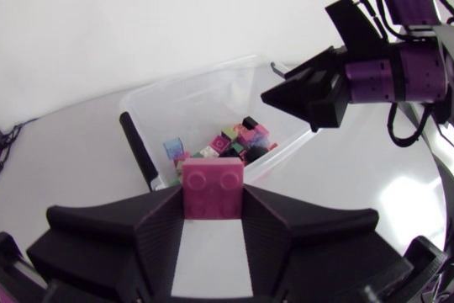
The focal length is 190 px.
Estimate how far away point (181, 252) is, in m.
0.28
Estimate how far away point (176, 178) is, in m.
0.34
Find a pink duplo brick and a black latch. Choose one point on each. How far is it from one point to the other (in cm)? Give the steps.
Pink duplo brick: at (213, 180), depth ≈ 9.1 cm
Black latch: at (138, 151), depth ≈ 18.5 cm
Gap in the image plane ≈ 7.7 cm
Depth gap = 18.5 − 9.1 = 9.4 cm
Straight-line distance = √(gap in the image plane² + depth gap²) = √(7.7² + 9.4²) = 12.2 cm
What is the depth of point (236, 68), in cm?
32.9
